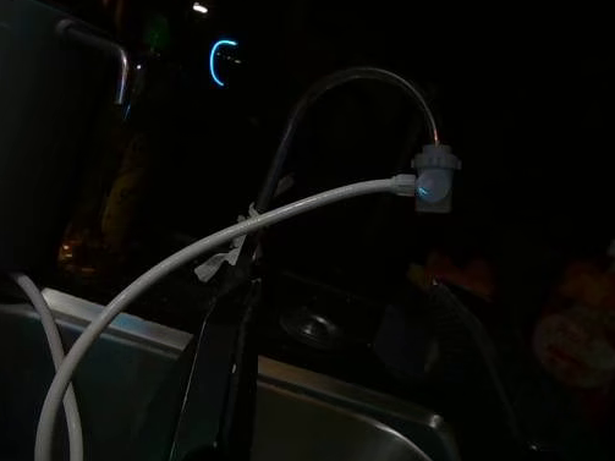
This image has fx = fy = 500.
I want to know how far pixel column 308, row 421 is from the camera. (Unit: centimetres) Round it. 50 centimeters
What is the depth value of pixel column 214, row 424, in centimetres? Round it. 7 centimeters
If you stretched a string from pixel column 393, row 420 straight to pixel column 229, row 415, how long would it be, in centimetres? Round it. 50 centimeters
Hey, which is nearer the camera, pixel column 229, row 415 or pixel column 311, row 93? pixel column 229, row 415
